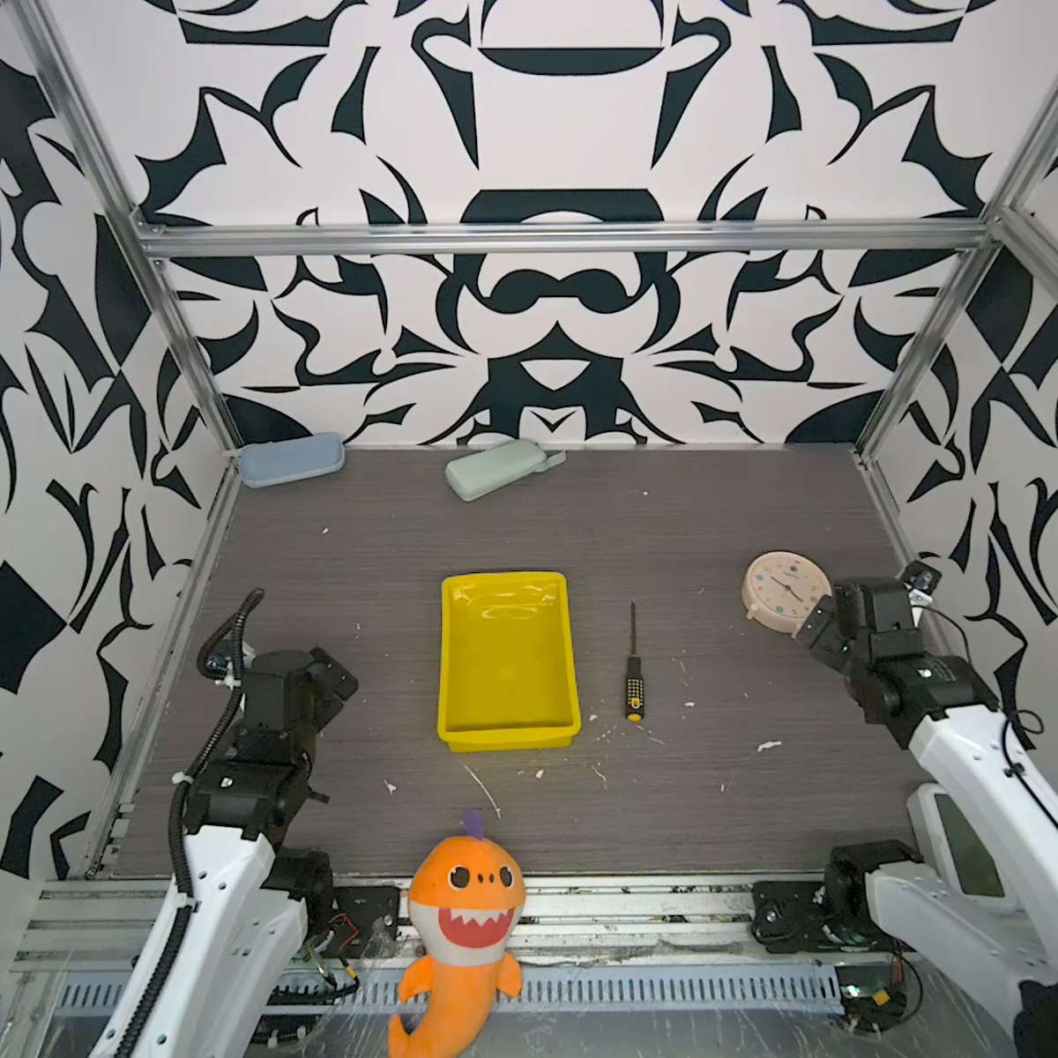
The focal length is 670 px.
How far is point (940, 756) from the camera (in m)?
0.528
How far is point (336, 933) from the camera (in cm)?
73.8
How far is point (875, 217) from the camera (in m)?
0.958
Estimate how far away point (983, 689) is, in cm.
55.2
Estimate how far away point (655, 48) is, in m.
0.793
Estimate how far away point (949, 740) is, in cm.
51.8
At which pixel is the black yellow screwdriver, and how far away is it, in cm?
(634, 685), 91.3 cm
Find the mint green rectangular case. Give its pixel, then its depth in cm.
(472, 478), 116.4 cm
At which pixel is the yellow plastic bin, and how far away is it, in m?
(507, 681), 0.938 m
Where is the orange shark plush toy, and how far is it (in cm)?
(466, 894), 69.6 cm
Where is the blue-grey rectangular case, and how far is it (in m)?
(274, 462), 1.190 m
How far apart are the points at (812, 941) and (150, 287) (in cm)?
121.8
